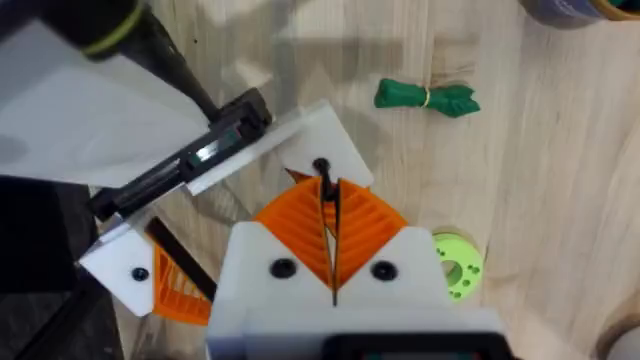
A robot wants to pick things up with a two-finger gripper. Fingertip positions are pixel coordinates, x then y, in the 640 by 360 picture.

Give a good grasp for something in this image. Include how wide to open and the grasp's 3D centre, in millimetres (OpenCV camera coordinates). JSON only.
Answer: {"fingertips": [[420, 116], [429, 76]], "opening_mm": 41, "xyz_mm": [103, -80, 376]}

